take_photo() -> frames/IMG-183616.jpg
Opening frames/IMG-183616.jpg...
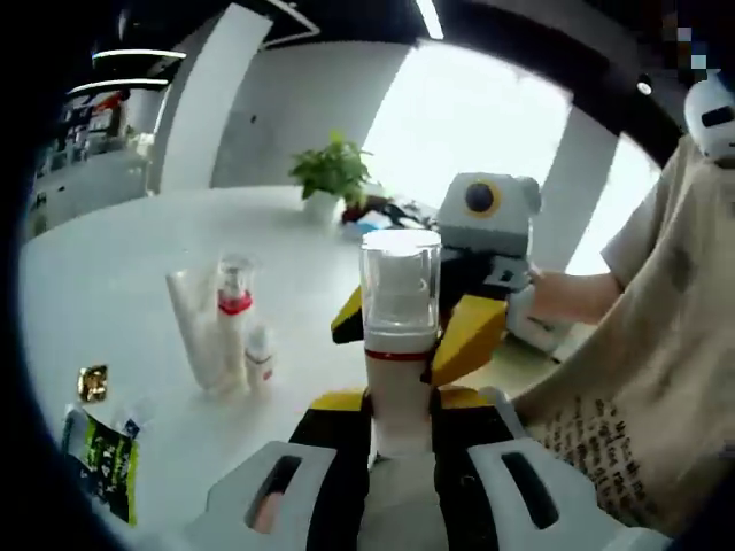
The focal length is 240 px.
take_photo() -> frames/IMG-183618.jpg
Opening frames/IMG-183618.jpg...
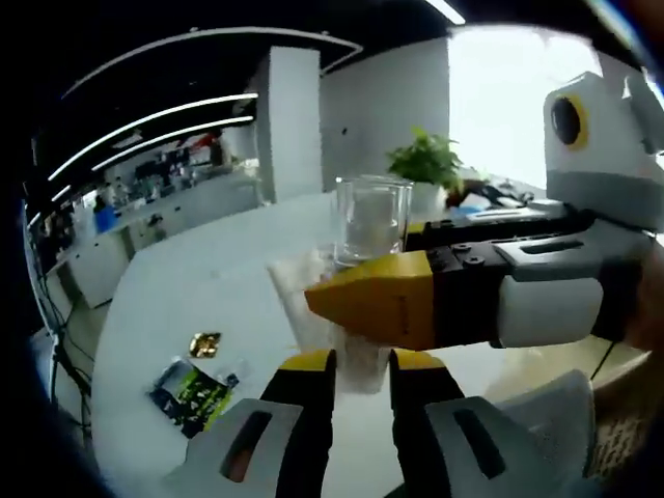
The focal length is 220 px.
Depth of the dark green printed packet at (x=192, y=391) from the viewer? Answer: ~8.7 in
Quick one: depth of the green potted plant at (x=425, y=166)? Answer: ~32.6 in
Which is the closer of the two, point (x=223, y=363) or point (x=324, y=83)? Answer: point (x=223, y=363)
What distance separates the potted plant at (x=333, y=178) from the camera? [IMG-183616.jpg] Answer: ~33.3 in
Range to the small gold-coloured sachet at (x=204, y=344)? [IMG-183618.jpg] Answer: ~12.3 in
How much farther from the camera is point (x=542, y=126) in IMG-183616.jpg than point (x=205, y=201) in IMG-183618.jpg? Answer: 21.5 in
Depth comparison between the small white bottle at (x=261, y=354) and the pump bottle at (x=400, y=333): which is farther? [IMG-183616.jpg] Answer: the small white bottle
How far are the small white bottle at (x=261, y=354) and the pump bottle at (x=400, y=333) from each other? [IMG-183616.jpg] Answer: ~7.9 in
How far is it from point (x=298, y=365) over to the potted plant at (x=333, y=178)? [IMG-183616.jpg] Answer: ~28.9 in
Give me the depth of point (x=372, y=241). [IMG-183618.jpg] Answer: ~3.0 in
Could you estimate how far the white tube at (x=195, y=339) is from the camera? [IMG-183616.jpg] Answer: ~6.7 in
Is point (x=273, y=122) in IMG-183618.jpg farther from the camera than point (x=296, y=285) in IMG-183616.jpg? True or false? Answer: true
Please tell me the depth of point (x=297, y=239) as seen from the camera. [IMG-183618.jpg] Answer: ~27.6 in
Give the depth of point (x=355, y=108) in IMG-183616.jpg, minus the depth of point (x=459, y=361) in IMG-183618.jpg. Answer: 68.5 in
